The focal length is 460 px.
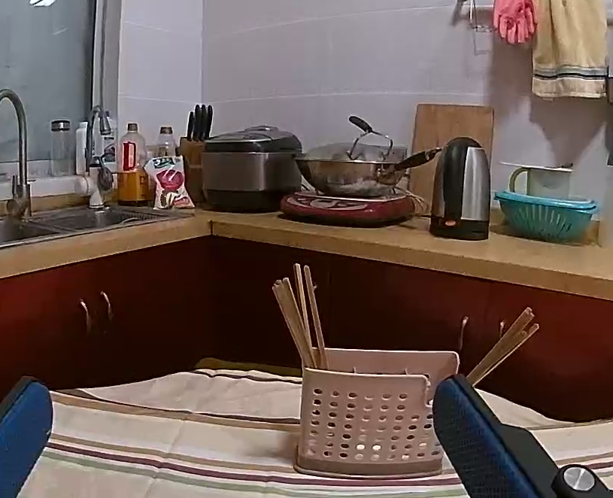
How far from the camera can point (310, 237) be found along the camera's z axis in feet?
3.451

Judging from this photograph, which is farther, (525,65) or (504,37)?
(525,65)

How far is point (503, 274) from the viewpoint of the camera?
2.737 ft

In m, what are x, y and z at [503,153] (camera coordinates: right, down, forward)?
(0.614, -0.289, 1.323)

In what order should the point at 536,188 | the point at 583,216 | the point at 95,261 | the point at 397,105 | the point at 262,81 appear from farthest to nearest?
the point at 262,81 → the point at 397,105 → the point at 536,188 → the point at 583,216 → the point at 95,261

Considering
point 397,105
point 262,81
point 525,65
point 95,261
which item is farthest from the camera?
point 262,81

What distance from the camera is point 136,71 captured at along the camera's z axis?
157.6cm

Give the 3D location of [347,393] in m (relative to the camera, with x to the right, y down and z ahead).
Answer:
(0.046, 0.155, 0.484)

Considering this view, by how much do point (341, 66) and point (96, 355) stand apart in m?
1.231

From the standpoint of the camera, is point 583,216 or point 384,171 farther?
point 384,171

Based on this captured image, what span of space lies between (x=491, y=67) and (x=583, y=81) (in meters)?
0.314

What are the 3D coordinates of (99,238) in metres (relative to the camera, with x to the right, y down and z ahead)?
(-0.437, -0.024, 0.915)

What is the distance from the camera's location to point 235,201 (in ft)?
4.344

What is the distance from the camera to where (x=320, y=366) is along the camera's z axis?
0.532 metres

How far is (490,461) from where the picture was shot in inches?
3.35

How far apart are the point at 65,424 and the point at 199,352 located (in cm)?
68.8

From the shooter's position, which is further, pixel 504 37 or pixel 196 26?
pixel 196 26

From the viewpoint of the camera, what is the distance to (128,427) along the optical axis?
57.0 centimetres

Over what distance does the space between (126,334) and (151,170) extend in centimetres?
60.2

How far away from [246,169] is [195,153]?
0.274 metres

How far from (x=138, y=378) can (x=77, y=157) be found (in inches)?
32.85

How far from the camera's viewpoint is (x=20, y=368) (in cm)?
76.0

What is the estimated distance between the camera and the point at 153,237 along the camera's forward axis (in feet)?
3.404
